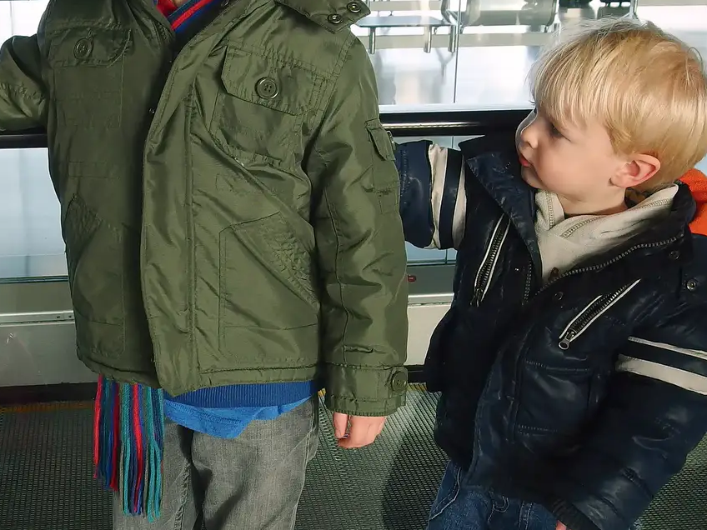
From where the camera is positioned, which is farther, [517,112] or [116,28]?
[517,112]

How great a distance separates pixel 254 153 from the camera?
1102 millimetres

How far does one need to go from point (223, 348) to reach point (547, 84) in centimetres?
48

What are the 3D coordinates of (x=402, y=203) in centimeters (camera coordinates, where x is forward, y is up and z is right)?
(134, 8, 6)

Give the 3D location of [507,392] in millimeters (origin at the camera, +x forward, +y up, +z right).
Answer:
(1284, -153, 182)

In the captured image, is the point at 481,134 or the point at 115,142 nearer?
the point at 115,142

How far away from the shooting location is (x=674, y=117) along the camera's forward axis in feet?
3.93

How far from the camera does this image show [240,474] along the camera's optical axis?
48.3 inches

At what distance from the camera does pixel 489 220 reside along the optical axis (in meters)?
1.31

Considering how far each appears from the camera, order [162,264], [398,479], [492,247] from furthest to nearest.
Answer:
[398,479] > [492,247] > [162,264]

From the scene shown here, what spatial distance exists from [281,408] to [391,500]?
3.83 ft

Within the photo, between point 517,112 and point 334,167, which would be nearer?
point 334,167

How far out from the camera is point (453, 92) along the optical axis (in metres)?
6.12

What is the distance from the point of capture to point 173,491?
1270 millimetres

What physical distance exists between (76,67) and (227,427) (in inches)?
17.2

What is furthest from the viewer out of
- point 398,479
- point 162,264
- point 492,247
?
point 398,479

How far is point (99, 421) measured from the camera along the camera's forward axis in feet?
4.16

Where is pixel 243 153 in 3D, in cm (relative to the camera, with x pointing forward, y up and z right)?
(110, 12, -11)

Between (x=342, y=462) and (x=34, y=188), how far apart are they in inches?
42.3

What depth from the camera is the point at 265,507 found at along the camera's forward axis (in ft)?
4.03

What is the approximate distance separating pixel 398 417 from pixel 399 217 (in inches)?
65.0

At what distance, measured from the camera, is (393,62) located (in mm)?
6076

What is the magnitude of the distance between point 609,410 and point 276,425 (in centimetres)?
38
